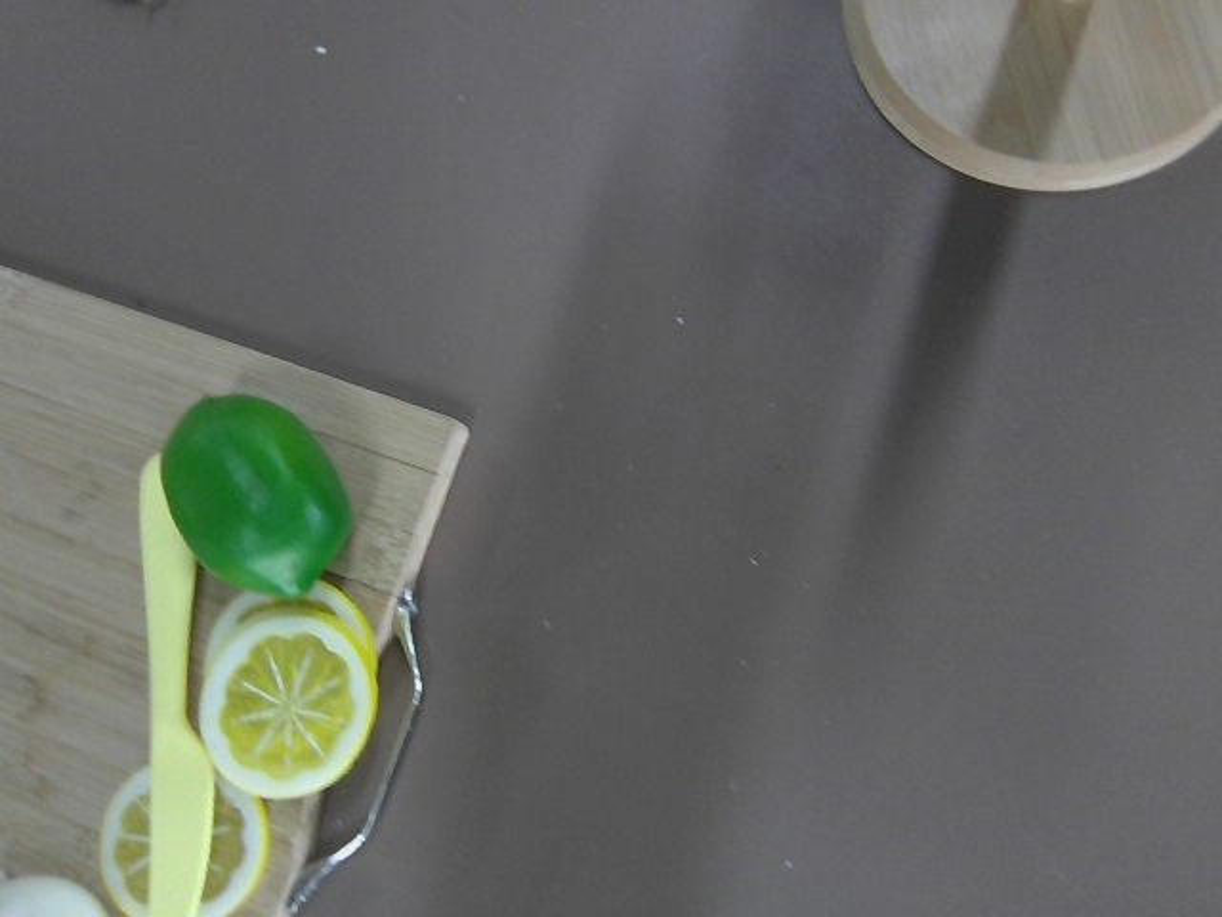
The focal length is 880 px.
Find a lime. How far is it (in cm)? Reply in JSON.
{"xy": [254, 491], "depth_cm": 26.9}
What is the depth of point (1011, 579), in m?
0.304
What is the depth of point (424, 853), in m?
0.310
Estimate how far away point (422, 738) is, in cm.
31.5
